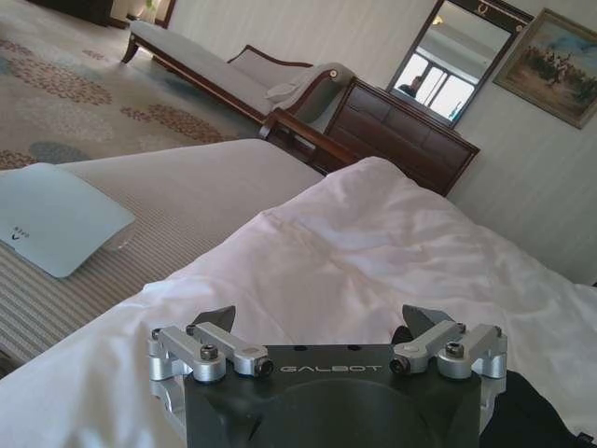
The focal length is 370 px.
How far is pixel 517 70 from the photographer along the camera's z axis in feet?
9.89

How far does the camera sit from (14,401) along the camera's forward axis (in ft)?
0.69

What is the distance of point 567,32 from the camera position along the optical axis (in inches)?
112.29

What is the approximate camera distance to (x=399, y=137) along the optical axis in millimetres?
2974

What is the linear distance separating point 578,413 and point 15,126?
2.10m

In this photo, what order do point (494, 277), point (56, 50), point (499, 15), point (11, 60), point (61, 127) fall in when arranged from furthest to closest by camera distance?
point (499, 15)
point (56, 50)
point (11, 60)
point (61, 127)
point (494, 277)

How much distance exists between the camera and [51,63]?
2.41 meters

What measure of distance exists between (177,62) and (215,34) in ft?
2.72

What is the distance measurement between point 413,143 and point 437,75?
2.453 ft

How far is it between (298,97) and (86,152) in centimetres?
167.9

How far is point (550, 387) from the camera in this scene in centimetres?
57.7

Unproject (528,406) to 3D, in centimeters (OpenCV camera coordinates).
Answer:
(29.5, 23.1, 47.2)

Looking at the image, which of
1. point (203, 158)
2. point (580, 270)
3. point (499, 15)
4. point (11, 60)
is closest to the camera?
point (203, 158)

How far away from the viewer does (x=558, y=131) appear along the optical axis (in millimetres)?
3045

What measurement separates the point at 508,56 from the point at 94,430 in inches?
144.69

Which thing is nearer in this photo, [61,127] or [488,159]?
[61,127]

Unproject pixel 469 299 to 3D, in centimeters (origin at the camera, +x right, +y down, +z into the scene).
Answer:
(33.1, 13.9, 71.9)

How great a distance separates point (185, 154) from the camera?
1.10 meters

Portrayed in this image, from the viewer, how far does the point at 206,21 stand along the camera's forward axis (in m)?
3.67

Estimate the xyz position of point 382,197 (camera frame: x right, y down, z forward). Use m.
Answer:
(0.241, -0.091, 1.078)

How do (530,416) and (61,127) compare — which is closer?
(530,416)

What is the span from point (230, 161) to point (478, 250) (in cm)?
82.6
